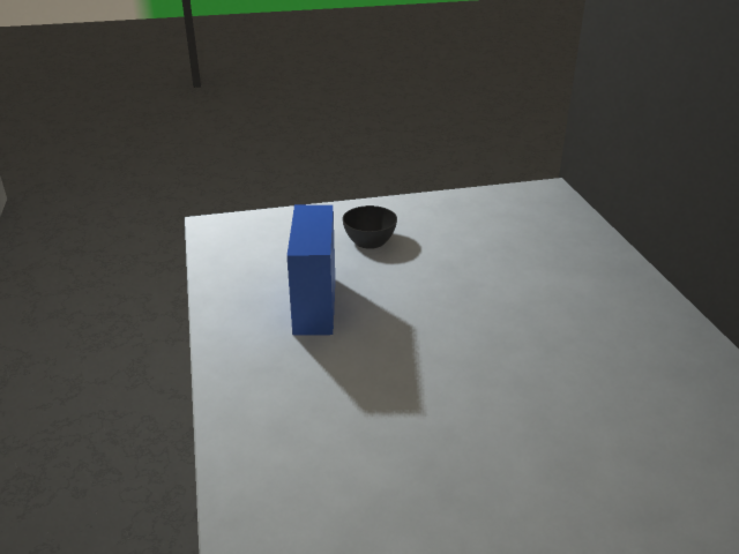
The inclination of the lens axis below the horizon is 33 degrees.
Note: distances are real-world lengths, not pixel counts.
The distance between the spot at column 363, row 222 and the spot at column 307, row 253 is 0.300 metres.
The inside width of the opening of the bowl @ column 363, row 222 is 0.082 metres.
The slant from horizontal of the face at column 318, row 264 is 90 degrees.
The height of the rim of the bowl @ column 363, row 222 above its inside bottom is 0.038 metres.
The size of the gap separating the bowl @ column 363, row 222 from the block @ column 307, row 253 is 0.080 metres.
